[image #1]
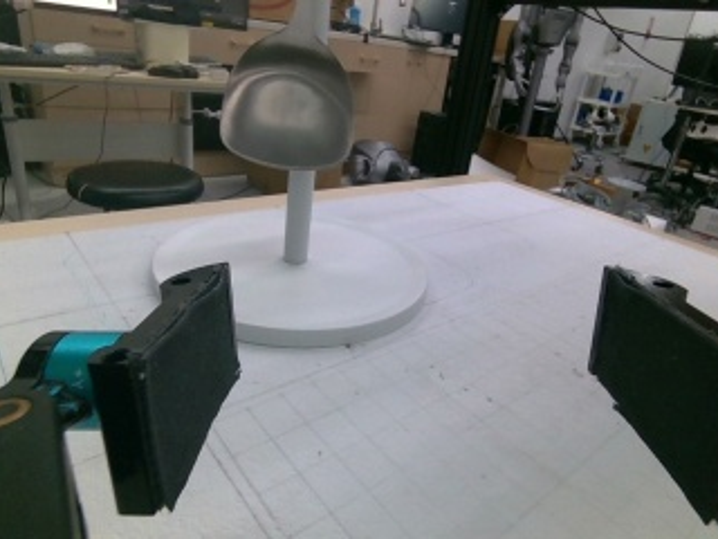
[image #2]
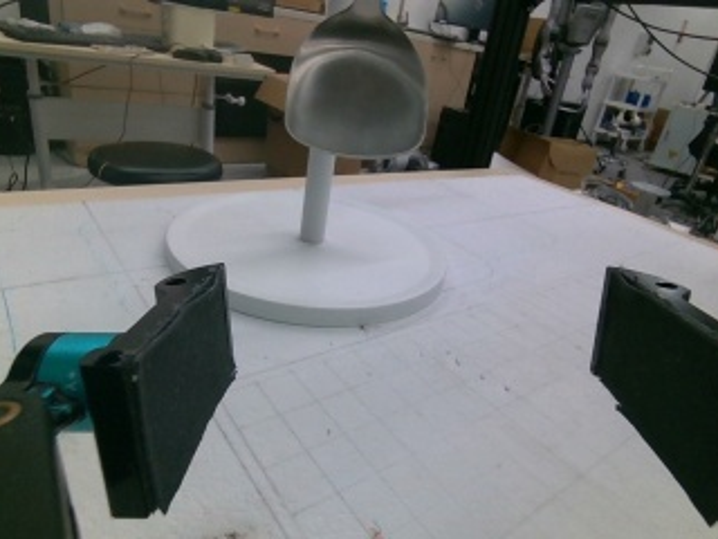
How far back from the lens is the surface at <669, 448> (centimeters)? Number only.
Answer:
8.1
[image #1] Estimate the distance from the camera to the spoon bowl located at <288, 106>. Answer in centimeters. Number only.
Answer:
29.4
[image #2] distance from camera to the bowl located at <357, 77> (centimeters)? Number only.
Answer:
28.8
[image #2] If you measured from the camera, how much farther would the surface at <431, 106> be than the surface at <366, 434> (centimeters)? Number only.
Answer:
322.7
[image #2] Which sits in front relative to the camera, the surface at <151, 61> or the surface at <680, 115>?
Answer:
surface at <151, 61>
